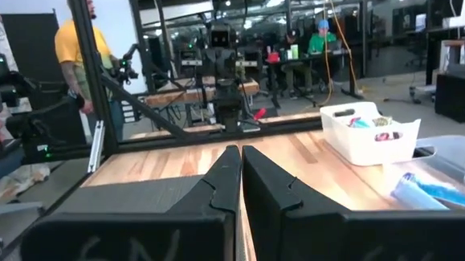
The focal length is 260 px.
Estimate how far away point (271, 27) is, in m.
4.270
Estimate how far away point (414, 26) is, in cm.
417.0
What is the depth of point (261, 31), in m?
4.293
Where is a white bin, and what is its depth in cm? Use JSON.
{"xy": [365, 152], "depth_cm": 50.7}
